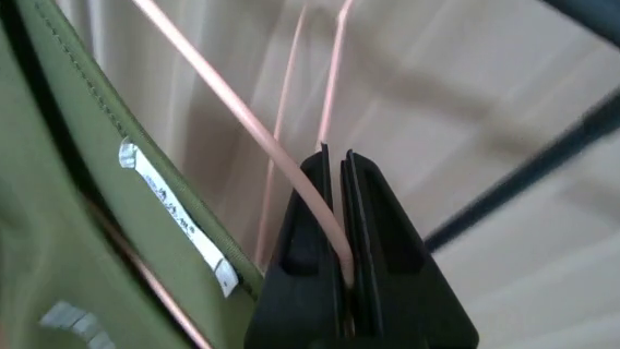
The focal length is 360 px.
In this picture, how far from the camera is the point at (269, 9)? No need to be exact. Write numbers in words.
twenty inches

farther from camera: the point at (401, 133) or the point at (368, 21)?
the point at (401, 133)

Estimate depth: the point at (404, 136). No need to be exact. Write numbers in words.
twenty-three inches

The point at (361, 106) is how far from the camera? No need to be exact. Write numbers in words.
twenty-two inches

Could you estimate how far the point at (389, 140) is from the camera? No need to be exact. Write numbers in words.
twenty-four inches

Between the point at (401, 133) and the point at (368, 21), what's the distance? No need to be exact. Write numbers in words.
eight inches

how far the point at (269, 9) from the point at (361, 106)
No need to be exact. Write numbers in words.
eight inches

